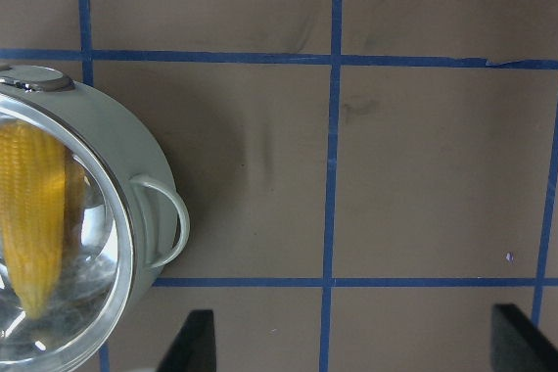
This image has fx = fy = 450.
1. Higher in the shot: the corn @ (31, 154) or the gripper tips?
The corn @ (31, 154) is higher in the shot.
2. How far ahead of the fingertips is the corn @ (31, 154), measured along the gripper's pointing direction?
Around 20.7 cm forward.
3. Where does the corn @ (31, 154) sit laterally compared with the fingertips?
Just about 24.1 cm left.
